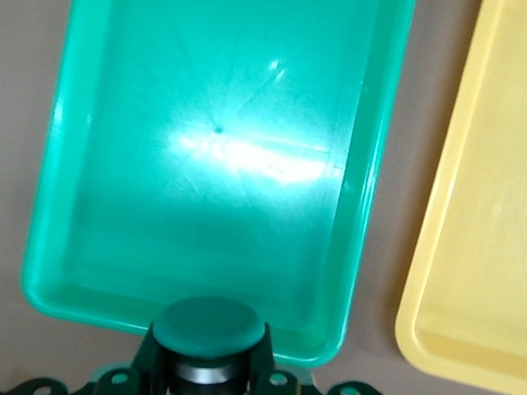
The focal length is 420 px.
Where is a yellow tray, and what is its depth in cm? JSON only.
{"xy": [491, 318], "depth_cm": 34.0}
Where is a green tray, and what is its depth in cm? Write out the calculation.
Position in the image: (230, 66)
Edges: (57, 94), (380, 155)
Span in the image = √((380 − 57)² + (155 − 94)²) = 329 px
Real span ≈ 24.8 cm
Depth = focal length × real span ÷ span in the image = 420 × 24.8 ÷ 329 = 31.7 cm
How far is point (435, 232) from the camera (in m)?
0.314
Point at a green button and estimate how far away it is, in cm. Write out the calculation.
Position in the image: (201, 327)
Edges: (153, 328), (264, 328)
Span in the image = 264 − 153 = 111 px
Real span ≈ 3.8 cm
Depth = focal length × real span ÷ span in the image = 420 × 3.8 ÷ 111 = 14.4 cm
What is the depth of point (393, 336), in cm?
34.3
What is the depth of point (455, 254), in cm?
33.8
